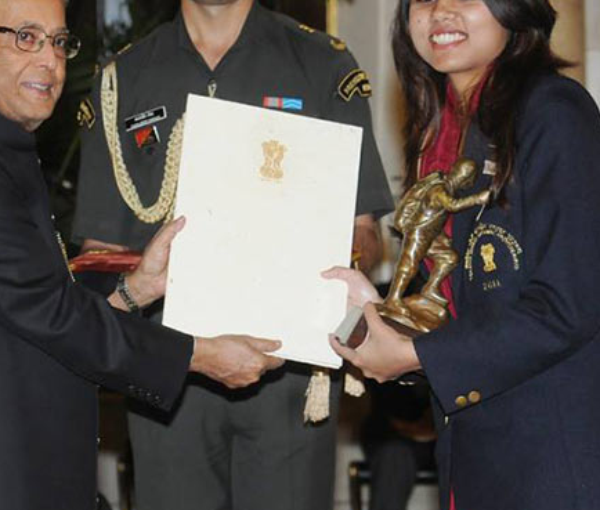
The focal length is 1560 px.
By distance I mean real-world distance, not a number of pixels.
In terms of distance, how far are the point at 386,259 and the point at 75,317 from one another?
4229 mm

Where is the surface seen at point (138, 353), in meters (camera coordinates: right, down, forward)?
(-0.36, 0.22, 3.52)

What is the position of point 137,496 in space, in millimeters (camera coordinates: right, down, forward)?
(-442, 658, 4260)

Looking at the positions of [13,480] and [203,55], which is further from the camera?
[203,55]

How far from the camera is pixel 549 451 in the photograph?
3.09m

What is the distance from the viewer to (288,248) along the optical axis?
12.1 feet

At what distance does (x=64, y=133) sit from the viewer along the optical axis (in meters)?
6.95

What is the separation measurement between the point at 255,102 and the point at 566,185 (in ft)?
4.65

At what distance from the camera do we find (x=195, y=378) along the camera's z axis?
4.13m

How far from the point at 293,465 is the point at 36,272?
3.89 feet

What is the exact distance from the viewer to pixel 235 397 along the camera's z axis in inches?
164

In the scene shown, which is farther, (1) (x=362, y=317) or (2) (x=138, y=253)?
(2) (x=138, y=253)

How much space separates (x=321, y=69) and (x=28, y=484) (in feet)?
5.17

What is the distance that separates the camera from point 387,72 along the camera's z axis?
774 cm

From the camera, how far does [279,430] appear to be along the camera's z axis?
4.18 meters

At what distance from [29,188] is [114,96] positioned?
0.97 meters

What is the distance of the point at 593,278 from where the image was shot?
9.97 ft

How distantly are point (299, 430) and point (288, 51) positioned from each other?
1.04 m

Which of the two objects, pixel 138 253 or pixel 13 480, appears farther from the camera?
pixel 138 253

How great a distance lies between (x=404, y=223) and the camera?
324cm

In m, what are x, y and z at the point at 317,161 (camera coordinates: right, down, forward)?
(0.04, -0.22, 3.68)
